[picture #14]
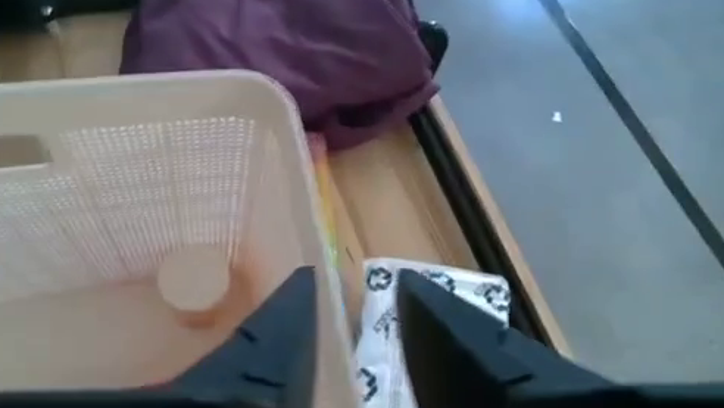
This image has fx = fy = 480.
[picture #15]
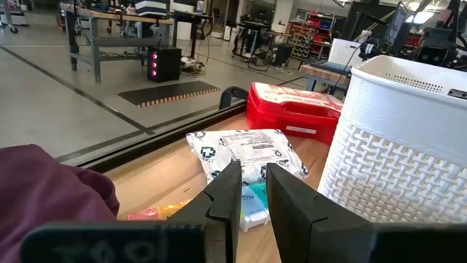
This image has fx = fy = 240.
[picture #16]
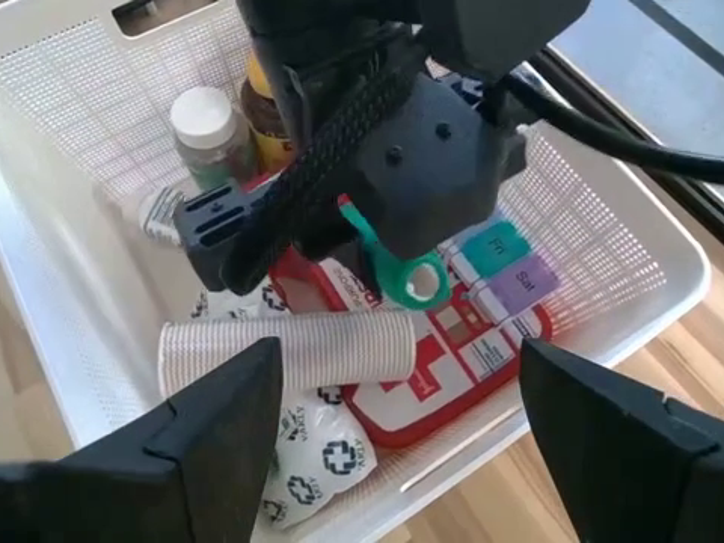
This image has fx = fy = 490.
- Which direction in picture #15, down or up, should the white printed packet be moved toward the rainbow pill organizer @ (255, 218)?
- down
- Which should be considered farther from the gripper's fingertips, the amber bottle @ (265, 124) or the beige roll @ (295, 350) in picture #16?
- the amber bottle
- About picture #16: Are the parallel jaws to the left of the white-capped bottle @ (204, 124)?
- no
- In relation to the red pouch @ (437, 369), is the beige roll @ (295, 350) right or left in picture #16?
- left
